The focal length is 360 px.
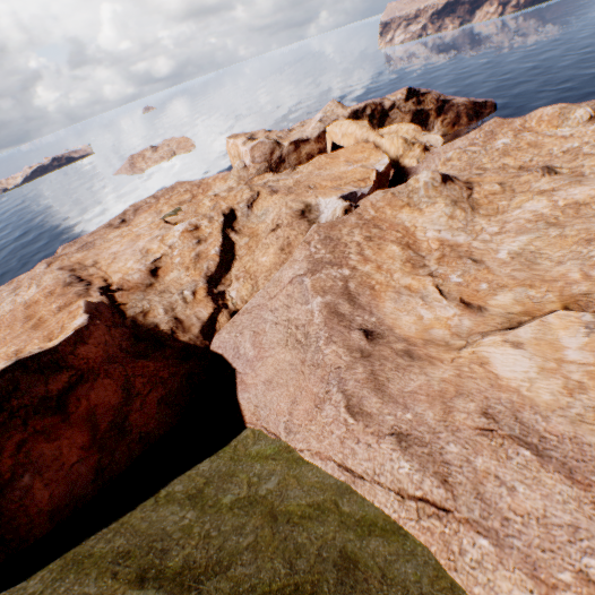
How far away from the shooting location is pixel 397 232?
97.4 feet

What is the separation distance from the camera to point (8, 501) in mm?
13473

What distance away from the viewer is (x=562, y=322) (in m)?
17.5

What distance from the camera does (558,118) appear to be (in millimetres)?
45964

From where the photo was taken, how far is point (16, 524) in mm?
13252

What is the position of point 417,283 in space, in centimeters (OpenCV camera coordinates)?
(788, -91, 2403)

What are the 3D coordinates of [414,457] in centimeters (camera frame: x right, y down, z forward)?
(457, 628, 1419)

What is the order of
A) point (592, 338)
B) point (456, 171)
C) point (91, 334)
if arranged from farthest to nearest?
point (456, 171), point (91, 334), point (592, 338)

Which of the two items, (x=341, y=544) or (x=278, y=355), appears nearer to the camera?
(x=341, y=544)

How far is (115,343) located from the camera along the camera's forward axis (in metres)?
23.8

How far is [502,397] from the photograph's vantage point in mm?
15354

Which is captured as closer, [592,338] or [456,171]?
[592,338]

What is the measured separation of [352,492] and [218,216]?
3397cm

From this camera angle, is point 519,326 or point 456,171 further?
point 456,171

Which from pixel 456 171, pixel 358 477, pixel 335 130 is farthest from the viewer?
pixel 335 130

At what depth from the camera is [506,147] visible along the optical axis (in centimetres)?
3870

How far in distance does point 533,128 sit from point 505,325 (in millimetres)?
39652

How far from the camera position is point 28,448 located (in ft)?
49.1

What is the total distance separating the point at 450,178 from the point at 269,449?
28.3m

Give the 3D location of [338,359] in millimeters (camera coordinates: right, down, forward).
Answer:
(2217, 3358, 19627)

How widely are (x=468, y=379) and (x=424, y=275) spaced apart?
9.77 metres

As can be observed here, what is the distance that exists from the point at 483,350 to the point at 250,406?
13.2 meters

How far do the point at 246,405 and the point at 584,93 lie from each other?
3462 inches
